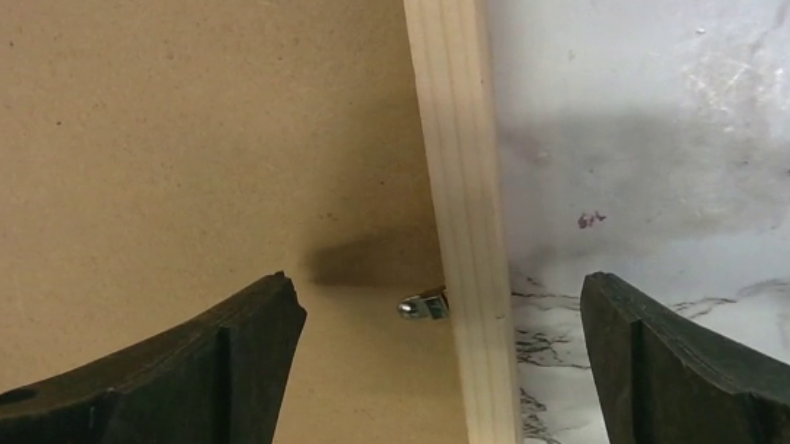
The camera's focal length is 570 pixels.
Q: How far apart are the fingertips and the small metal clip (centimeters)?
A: Something like 1.0 centimetres.
